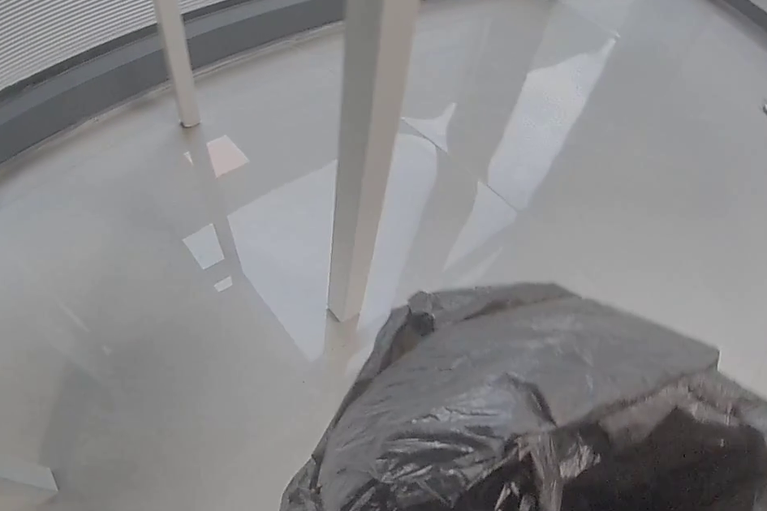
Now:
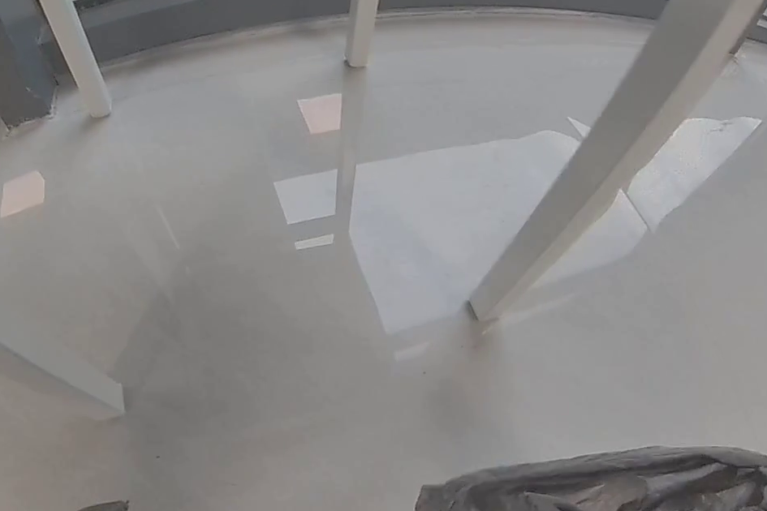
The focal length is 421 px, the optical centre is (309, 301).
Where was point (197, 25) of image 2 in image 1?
[45, 126]
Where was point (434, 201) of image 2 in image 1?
[282, 227]
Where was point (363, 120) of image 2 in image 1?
[216, 171]
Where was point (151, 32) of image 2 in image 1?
[5, 144]
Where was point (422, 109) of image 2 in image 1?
[258, 146]
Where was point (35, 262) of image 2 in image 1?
out of view
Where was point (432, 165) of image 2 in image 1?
[275, 195]
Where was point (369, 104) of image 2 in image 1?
[210, 156]
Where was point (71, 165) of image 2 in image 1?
out of view
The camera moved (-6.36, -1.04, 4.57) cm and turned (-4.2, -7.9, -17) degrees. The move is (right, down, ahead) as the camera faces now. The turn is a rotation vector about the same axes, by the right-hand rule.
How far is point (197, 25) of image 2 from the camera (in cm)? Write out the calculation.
Same point in image 1: (45, 126)
Lens distortion: too large to triangulate
Estimated depth: about 50.5 cm
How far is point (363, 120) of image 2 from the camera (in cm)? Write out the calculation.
Same point in image 1: (216, 171)
Lens distortion: too large to triangulate
Estimated depth: about 46.3 cm
